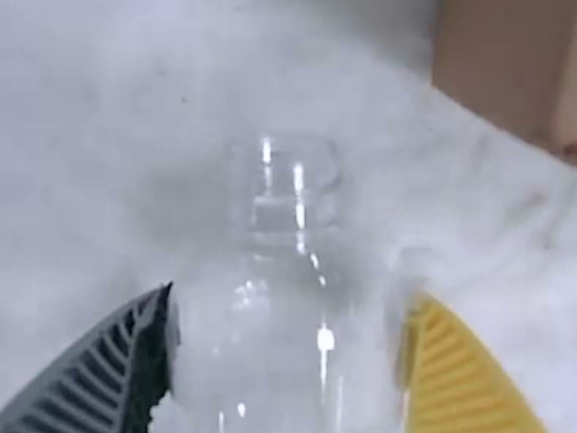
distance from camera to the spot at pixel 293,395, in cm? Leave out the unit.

13.9

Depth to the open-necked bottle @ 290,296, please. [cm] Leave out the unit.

13.2

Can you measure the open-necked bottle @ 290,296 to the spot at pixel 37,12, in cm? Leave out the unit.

7.2

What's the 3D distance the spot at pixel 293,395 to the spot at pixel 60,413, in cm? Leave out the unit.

5.8

